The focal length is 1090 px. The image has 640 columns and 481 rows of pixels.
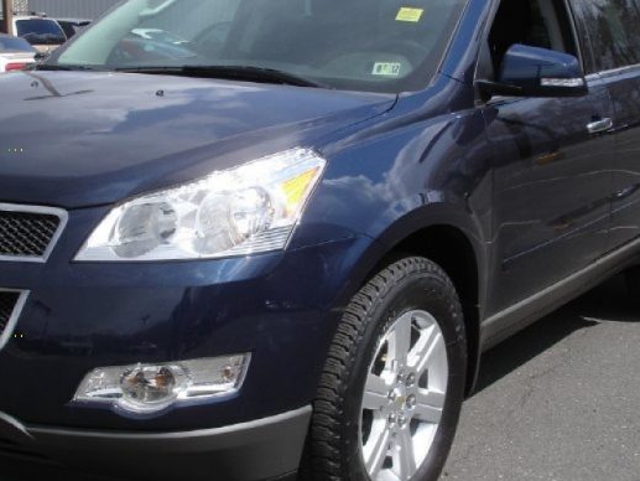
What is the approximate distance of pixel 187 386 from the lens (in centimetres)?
272

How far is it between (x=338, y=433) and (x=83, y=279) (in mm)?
816

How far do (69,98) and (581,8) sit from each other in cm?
236

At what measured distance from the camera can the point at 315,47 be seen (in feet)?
13.0

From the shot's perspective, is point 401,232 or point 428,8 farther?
point 428,8

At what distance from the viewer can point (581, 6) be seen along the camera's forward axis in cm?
478

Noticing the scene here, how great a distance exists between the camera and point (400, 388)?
3323mm

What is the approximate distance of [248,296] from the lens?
9.02 ft

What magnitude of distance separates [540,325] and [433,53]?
2.44 metres

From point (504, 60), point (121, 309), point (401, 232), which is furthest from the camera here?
point (504, 60)

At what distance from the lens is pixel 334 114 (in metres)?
3.29

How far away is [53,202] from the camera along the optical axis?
2.76 m

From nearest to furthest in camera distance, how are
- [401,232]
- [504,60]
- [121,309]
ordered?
[121,309] → [401,232] → [504,60]

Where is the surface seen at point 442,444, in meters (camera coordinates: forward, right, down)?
(3.57, 0.40, 0.66)

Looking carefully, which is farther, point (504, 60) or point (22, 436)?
point (504, 60)

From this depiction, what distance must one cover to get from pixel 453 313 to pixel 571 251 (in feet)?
3.93

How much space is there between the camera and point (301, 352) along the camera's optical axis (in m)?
2.85

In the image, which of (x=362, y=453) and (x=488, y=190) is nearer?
(x=362, y=453)

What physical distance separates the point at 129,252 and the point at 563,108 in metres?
2.22

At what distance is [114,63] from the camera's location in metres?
4.26

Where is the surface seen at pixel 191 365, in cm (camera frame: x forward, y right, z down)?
(271, -32, 31)

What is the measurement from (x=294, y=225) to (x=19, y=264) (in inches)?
28.2

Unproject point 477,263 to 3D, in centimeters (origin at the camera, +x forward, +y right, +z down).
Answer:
(369, 53, 8)
